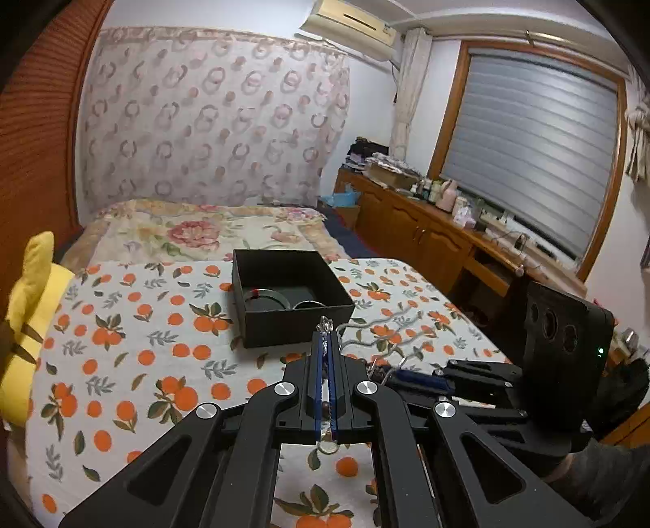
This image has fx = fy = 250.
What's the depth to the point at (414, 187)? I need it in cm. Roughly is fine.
184 centimeters, roughly.
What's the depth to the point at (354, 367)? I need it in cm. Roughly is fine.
9 centimeters, roughly.
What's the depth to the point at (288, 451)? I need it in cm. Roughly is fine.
18 centimeters, roughly.
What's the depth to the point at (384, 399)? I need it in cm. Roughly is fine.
7 centimeters, roughly.
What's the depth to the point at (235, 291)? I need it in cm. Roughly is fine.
31 centimeters, roughly.
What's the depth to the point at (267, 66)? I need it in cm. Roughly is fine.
144 centimeters, roughly.
